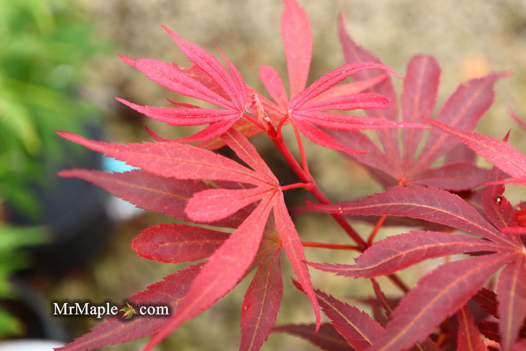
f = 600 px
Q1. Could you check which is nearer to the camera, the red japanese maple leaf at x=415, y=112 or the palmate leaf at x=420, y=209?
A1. The palmate leaf

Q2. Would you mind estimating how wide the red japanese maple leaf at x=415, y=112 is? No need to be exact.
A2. ~6 centimeters

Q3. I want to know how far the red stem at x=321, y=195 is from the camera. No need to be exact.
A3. ~15 centimeters

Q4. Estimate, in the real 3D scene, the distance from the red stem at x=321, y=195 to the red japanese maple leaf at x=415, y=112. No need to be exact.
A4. ~4 centimeters

